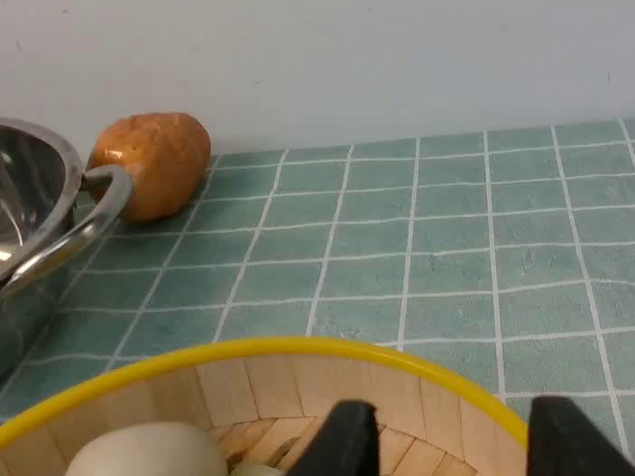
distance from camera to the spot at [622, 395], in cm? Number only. 33.0
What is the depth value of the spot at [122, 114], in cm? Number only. 60.0
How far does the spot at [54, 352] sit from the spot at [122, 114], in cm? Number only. 22.4
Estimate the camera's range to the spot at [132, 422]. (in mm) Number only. 308
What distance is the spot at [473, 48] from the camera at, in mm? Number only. 533
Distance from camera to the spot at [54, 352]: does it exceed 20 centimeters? Yes
